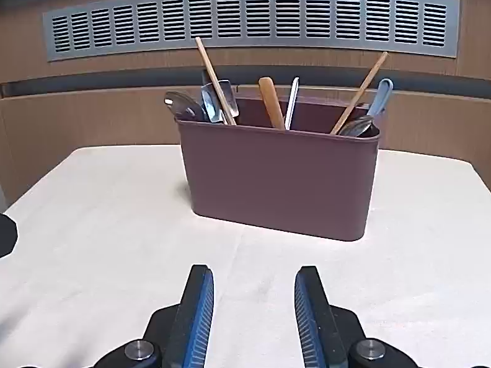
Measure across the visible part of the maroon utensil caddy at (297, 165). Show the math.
Physical size ≈ 17.6 cm
Endpoints: (181, 147), (373, 177)
Apparent size = √((373 − 181)² + (177 − 147)²) = 194 px
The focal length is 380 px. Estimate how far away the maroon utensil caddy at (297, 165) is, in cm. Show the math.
Depth = focal length × physical size / apparent size = 380 × 17.6 / 194 = 34.5 cm
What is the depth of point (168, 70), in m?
0.51
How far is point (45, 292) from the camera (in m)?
0.28
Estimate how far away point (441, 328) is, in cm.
24.0
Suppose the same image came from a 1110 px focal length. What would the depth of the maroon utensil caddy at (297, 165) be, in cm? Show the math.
Depth = focal length × physical size / apparent size = 1110 × 17.6 / 194 = 100.7 cm
